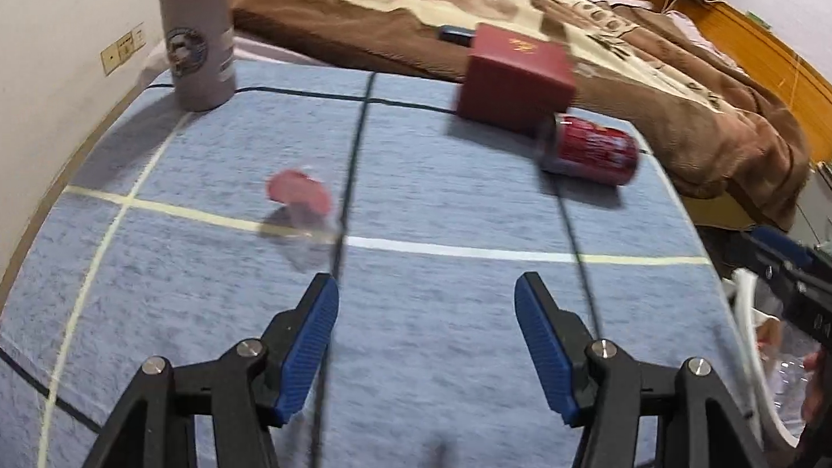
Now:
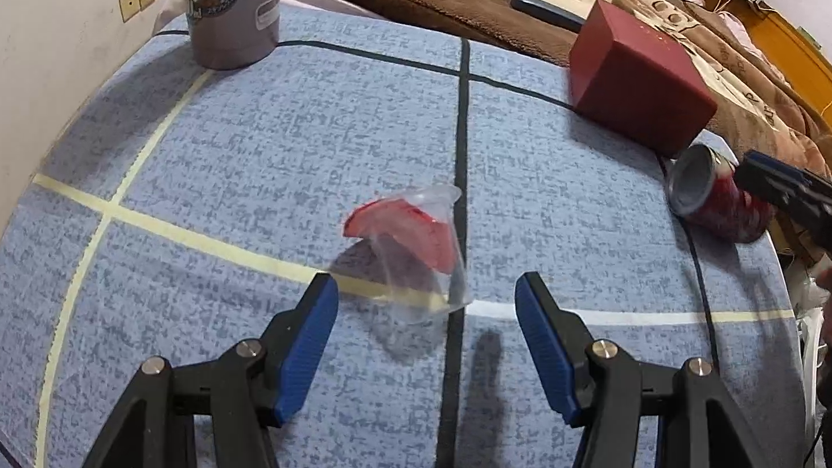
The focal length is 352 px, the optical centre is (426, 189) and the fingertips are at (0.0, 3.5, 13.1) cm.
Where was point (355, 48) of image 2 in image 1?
[289, 89]
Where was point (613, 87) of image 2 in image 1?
[483, 92]
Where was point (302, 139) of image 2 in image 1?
[250, 151]
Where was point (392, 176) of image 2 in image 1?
[306, 168]
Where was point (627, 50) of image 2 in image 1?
[487, 61]
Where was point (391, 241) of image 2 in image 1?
[299, 203]
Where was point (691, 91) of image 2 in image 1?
[551, 84]
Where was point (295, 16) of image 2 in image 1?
[248, 69]
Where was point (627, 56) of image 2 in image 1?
[489, 66]
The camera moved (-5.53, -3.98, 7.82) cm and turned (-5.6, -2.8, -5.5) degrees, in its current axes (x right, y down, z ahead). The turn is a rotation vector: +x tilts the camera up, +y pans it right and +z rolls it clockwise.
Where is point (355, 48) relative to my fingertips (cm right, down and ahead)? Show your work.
Match in image 1: (289, 89)
Lens distortion: too large to triangulate
Depth by eye: about 22.1 cm
Right of the camera: about -4.8 cm
Down from the camera: about -9.5 cm
Offset = (right, down, depth) - fingertips = (-4.8, -9.5, 22.1) - (0.0, 3.5, 13.1) = (-4.8, -13.0, 9.0) cm
Between the fingers? no
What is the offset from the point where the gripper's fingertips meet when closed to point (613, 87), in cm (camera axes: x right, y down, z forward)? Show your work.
Match in image 1: (483, 92)
Lens distortion: too large to triangulate
Depth by eye: about 20.1 cm
Right of the camera: about 12.3 cm
Down from the camera: about -6.7 cm
Offset = (right, down, depth) - fingertips = (12.3, -6.7, 20.1) - (0.0, 3.5, 13.1) = (12.3, -10.2, 7.0) cm
Between the fingers? no
